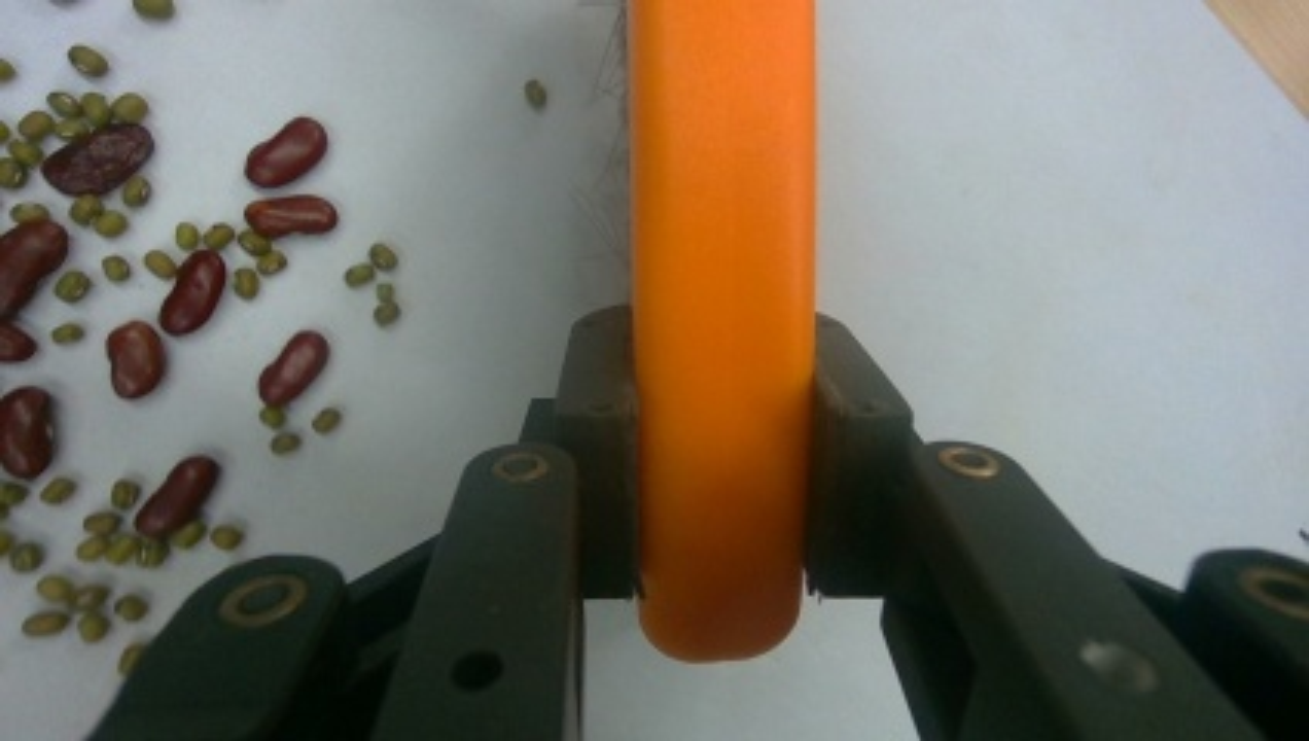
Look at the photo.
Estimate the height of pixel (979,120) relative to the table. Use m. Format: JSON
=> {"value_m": 0.000}
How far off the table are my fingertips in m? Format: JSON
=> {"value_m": 0.040}
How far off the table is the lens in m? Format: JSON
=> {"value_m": 0.143}
